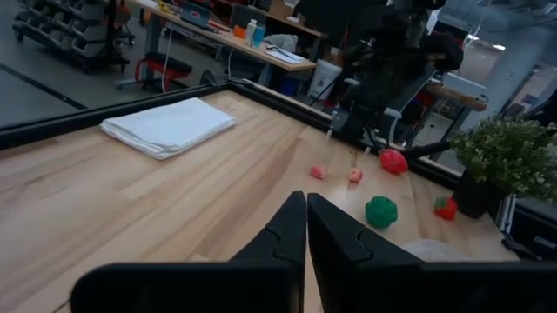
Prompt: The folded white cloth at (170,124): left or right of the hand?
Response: Left, that's it.

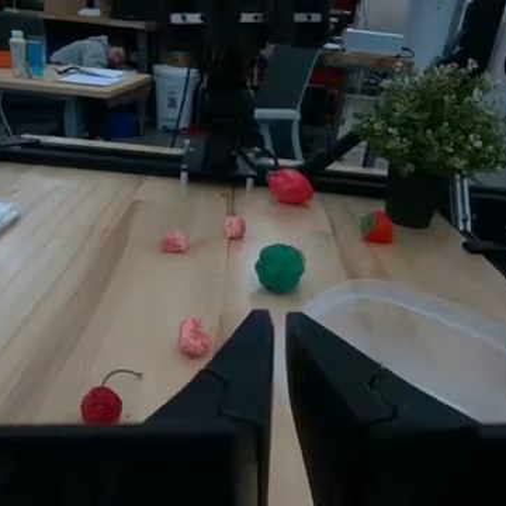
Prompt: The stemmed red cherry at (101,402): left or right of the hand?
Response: Left, that's it.

